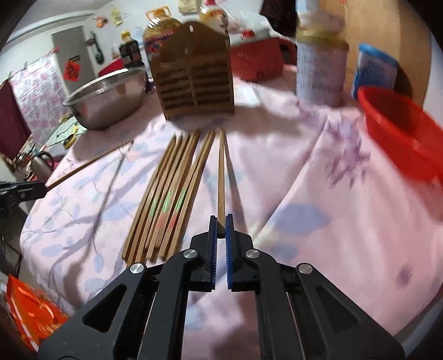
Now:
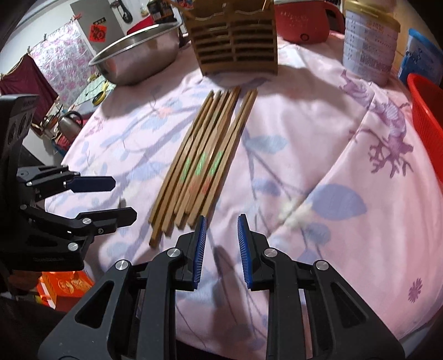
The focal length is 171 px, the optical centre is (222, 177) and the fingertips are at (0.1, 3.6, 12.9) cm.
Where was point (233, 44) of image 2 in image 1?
[193, 89]
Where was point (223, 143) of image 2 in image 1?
[186, 181]
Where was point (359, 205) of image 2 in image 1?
[322, 218]
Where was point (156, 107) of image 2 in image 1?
[124, 150]
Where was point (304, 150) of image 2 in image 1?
[262, 179]
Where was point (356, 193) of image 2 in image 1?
[317, 208]
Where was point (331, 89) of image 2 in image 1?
[285, 121]
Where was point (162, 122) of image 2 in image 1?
[130, 165]
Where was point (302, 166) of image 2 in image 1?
[261, 194]
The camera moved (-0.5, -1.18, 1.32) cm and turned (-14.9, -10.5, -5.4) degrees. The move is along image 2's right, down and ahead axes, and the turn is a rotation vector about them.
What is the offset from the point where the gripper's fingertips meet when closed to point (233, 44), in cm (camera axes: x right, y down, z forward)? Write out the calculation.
Match in image 1: (193, 89)
Lens distortion: too large to triangulate
Depth by eye ≈ 21.4 cm
Right of the camera ≈ 1.9 cm
Down from the camera ≈ -21.4 cm
From the fingertips = (right, down, depth) − fingertips = (1.9, -21.4, 21.4) − (0.1, 3.6, 12.9) = (1.8, -25.0, 8.5) cm
Between the fingers? no
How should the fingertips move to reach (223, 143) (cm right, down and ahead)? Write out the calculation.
Match in image 1: (186, 181)
Lens distortion: small
Corrected for the turn = (186, 181) rotated by (14.9, 10.5, 5.4) degrees = (219, 134)
Parallax in y = 134 − 143 = -9 px, too small to triangulate
Depth by eye ≈ 18.7 cm
Right of the camera = (x − centre x) × depth ÷ focal length = (223 − 222) × 18.7 ÷ 171 = 0.1 cm
Down from the camera = (y − centre y) × depth ÷ focal length = (143 − 177) × 18.7 ÷ 171 = -3.7 cm
From the fingertips = (right, down, depth) − fingertips = (0.1, -3.7, 18.7) − (0.1, 3.6, 12.9) = (0.0, -7.3, 5.8) cm
Between the fingers? no
